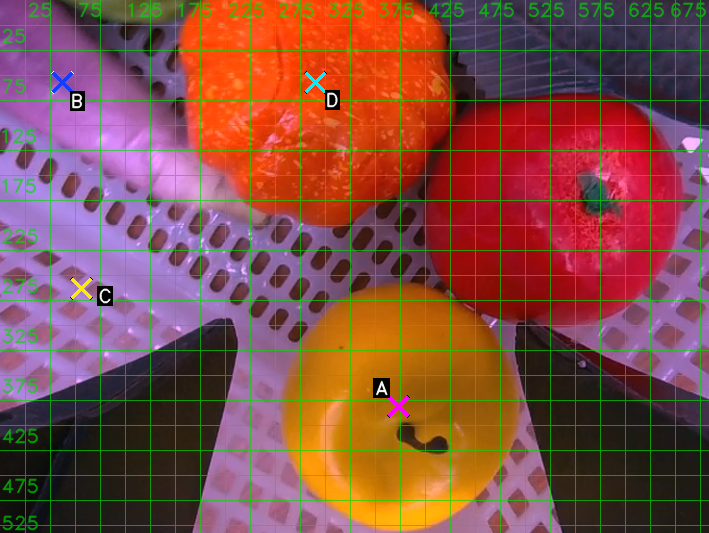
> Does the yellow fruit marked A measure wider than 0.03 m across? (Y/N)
Y
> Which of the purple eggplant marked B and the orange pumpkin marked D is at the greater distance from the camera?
purple eggplant
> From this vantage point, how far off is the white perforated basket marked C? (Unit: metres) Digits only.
0.171
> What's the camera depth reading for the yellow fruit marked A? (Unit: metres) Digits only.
0.130
